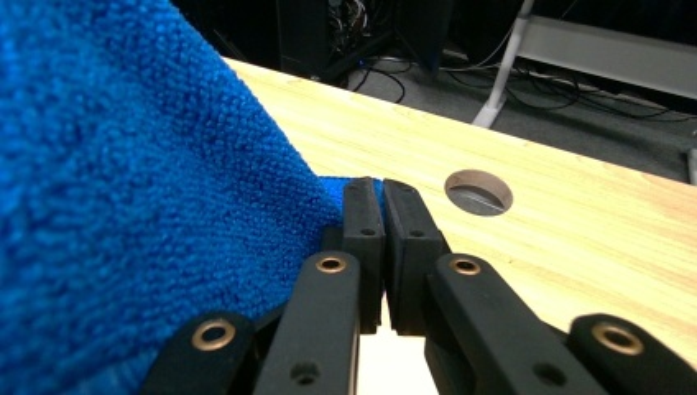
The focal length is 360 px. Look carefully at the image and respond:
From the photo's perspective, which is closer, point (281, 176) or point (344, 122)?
point (281, 176)

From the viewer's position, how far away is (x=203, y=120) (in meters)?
0.076

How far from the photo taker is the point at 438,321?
2.87 inches

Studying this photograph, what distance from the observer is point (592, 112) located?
4.894 feet

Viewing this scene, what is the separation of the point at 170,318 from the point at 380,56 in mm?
1938

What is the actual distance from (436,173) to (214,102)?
225 mm

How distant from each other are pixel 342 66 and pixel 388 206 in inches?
62.51

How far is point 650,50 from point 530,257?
52.58 inches

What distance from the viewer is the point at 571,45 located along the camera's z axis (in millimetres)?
1225

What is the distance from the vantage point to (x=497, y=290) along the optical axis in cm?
6.4

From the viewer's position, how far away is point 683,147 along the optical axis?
1335 mm

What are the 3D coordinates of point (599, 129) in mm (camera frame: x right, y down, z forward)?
(1005, -276, 1411)

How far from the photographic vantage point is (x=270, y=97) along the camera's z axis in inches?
14.15

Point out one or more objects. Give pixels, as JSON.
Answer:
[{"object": "towel", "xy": [124, 204]}]

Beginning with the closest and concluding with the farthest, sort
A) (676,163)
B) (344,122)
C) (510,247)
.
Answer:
1. (510,247)
2. (344,122)
3. (676,163)

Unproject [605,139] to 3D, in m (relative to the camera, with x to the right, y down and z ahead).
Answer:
(0.998, -0.229, 1.365)

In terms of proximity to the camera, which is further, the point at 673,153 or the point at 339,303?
the point at 673,153

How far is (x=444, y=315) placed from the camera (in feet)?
0.218
